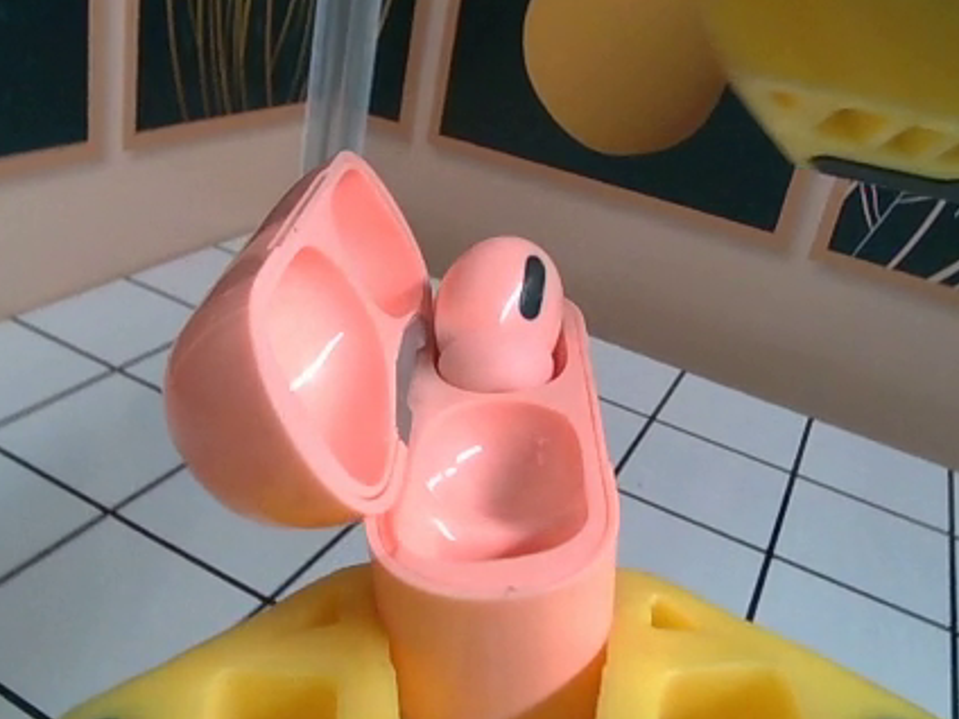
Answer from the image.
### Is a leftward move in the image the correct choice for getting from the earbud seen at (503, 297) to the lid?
yes

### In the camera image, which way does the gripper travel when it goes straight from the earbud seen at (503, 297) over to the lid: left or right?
left

